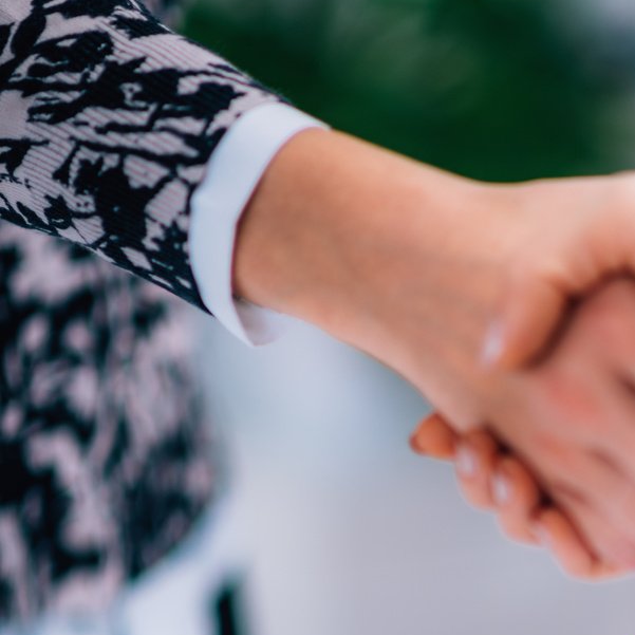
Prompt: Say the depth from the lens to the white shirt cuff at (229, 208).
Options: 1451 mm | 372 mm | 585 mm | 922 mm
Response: 922 mm

